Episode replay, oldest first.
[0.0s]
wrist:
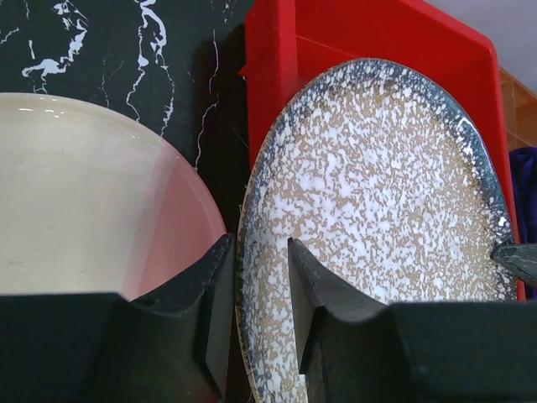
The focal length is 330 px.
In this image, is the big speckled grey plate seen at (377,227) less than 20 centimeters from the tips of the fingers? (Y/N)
Y
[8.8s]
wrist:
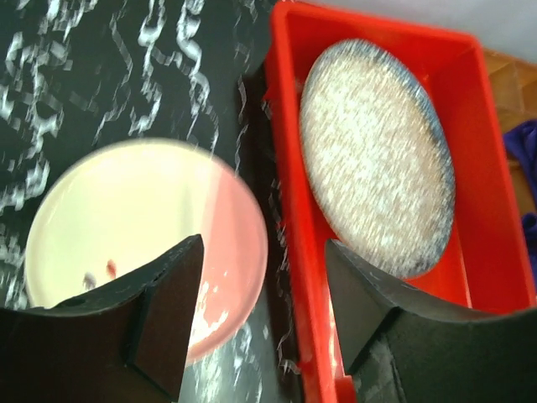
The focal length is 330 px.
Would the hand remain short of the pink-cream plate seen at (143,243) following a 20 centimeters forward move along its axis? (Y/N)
N
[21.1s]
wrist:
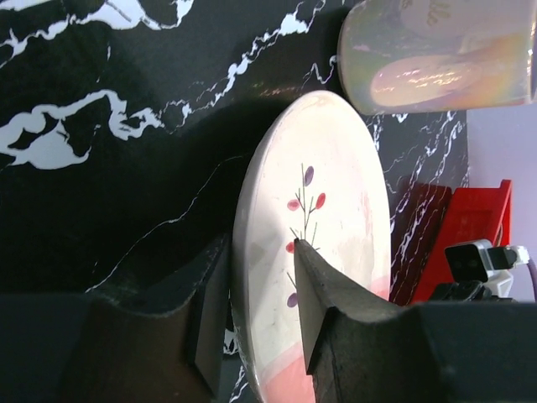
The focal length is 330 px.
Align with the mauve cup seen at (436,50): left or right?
right
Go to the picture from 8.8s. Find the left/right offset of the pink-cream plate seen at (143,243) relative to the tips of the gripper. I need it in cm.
left 11.8
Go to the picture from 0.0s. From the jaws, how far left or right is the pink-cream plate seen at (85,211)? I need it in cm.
left 11.0
